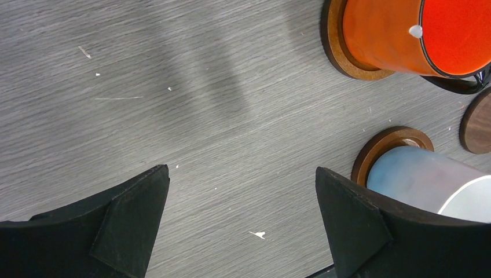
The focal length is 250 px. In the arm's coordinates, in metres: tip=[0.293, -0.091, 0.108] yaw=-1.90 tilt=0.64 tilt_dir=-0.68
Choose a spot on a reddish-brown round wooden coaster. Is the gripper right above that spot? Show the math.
Reddish-brown round wooden coaster: pixel (476, 120)
Spot straight below the gripper: (217, 132)
Gap right in the picture ≈ 0.322 m
Gap up in the picture ≈ -0.001 m
Picture right, in the arm's axes = (cos(yaw), sin(yaw)) = (cos(-1.90), sin(-1.90)) = (-0.323, -0.946)
Picture up, in the arm's axes = (-sin(yaw), cos(yaw)) = (0.946, -0.323)
Move = gap right × picture right + gap up × picture up = 0.322 × (-0.323, -0.946) + (-0.001) × (0.946, -0.323) = (-0.105, -0.304) m
New position = tip + move = (0.293, -0.091) + (-0.105, -0.304) = (0.188, -0.395) m
Distance to move = √((-0.105)² + (-0.304)²) = 0.322 m
Lined up (within 0.02 m)? 0.322 ≥ 0.02, so no
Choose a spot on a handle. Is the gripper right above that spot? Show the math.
Handle: pixel (464, 87)
Spot straight below the gripper: (217, 132)
Gap right in the picture ≈ 0.198 m
Gap up in the picture ≈ 0.044 m
Picture right, in the arm's axes = (cos(yaw), sin(yaw)) = (cos(-1.90), sin(-1.90)) = (-0.323, -0.946)
Picture up, in the arm's axes = (-sin(yaw), cos(yaw)) = (0.946, -0.323)
Move = gap right × picture right + gap up × picture up = 0.198 × (-0.323, -0.946) + 0.044 × (0.946, -0.323) = (-0.022, -0.202) m
New position = tip + move = (0.293, -0.091) + (-0.022, -0.202) = (0.271, -0.293) m
Distance to move = √((-0.022)² + (-0.202)²) = 0.203 m
Lined up (within 0.02 m)? 0.203 ≥ 0.02, so no
